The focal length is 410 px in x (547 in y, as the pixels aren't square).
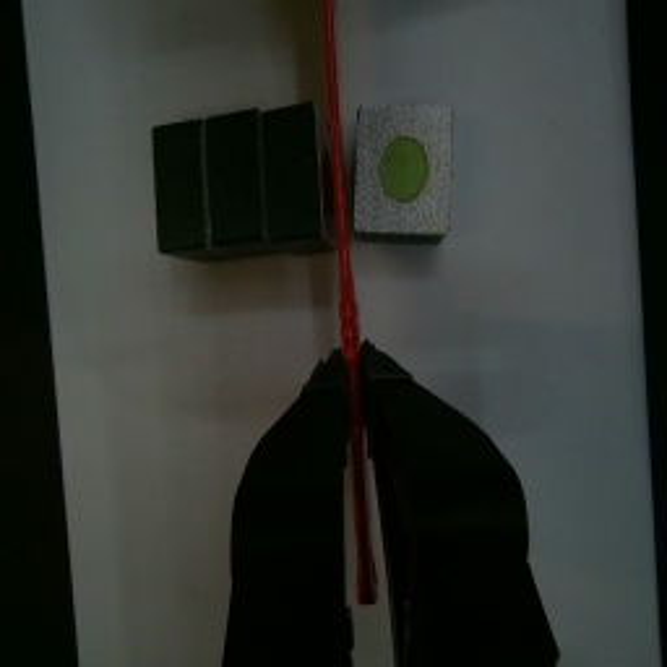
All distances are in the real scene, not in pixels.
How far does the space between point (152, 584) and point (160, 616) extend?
12mm

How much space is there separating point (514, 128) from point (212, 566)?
0.191m

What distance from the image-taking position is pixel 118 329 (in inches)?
7.38

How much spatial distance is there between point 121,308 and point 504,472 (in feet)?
0.570

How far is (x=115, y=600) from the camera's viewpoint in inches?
7.71

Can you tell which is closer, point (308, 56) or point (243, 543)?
point (243, 543)

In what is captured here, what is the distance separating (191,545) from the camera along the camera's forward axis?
7.40 inches

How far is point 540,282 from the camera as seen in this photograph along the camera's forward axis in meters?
0.158

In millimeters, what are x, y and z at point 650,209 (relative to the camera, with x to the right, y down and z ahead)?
(117, -35, 151)

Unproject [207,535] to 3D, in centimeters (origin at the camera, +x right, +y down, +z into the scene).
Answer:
(-5.9, 6.9, 18.7)

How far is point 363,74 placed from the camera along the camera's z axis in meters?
0.164

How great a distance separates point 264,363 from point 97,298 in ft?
0.274

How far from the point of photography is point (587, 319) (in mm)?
156

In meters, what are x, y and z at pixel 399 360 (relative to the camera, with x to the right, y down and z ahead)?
(0.026, 0.008, 0.169)

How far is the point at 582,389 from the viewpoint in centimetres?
15.8

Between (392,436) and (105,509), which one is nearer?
(392,436)

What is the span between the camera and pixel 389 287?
16.7 centimetres

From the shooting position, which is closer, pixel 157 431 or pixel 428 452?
pixel 428 452

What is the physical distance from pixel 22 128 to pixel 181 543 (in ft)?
0.530

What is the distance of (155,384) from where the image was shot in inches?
7.32

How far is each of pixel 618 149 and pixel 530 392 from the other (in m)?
0.075
